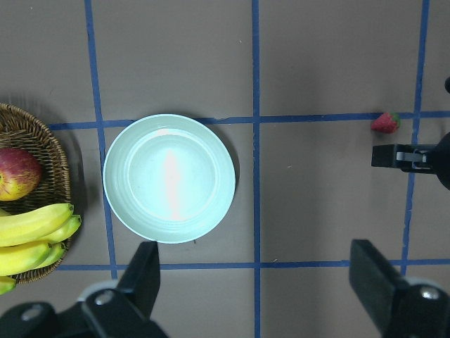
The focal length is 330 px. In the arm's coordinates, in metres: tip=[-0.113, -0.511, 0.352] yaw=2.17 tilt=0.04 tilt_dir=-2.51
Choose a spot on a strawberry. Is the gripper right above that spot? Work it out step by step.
Strawberry: pixel (387, 123)
Where the gripper would land: (243, 155)
Gap right in the picture ≈ 0.203 m
Gap up in the picture ≈ 0.045 m
Picture right, in the arm's axes = (cos(yaw), sin(yaw)) = (cos(2.17), sin(2.17)) = (-0.564, 0.826)
Picture up, in the arm's axes = (-sin(yaw), cos(yaw)) = (-0.826, -0.564)
Move = gap right · picture right + gap up · picture up = 0.203 · (-0.564, 0.826) + 0.045 · (-0.826, -0.564) = (-0.152, 0.142) m
Goal = tip + move = (-0.113, -0.511) + (-0.152, 0.142) = (-0.265, -0.369) m
Distance to move = √((-0.152)² + 0.142²) = 0.208 m
Lined up (within 0.02 m)? 0.208 ≥ 0.02, so no
